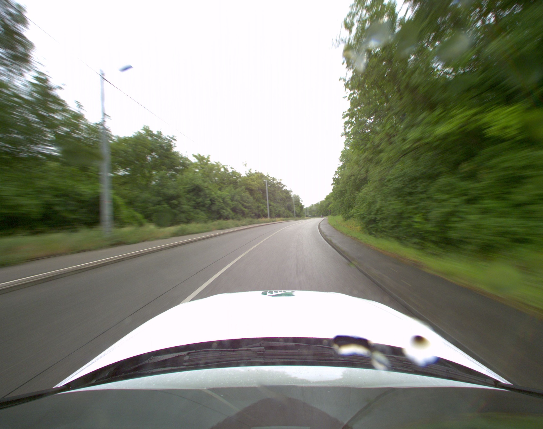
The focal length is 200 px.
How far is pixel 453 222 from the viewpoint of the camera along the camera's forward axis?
6.11 meters

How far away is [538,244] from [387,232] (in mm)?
5887

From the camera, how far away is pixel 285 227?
2360 centimetres

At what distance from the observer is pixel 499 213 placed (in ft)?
18.6

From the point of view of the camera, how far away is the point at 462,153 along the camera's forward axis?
30.5ft

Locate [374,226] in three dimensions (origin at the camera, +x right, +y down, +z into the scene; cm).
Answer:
(584, 76, 1192)

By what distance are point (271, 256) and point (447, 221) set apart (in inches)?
235

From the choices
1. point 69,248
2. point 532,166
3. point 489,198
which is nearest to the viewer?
point 532,166

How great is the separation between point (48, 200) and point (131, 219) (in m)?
5.26

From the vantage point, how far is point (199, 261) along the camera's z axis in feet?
22.3

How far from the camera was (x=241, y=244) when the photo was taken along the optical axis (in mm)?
10330

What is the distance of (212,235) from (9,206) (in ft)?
30.4

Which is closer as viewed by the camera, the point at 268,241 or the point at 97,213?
the point at 268,241

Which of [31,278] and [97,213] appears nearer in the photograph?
[31,278]

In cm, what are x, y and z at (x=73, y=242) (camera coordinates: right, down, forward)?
(-852, 120, 860)

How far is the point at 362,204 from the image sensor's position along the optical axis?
41.3 ft

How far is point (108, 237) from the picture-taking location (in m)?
9.95

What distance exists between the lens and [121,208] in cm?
1303

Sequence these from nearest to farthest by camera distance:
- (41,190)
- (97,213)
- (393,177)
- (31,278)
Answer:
(31,278) < (393,177) < (41,190) < (97,213)

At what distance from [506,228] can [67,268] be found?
455 inches

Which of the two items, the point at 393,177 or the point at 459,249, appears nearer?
the point at 459,249

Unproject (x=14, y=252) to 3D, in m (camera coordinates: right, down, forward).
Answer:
(-8.63, 1.30, 6.73)

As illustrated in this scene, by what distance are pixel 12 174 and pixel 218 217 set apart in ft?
57.8
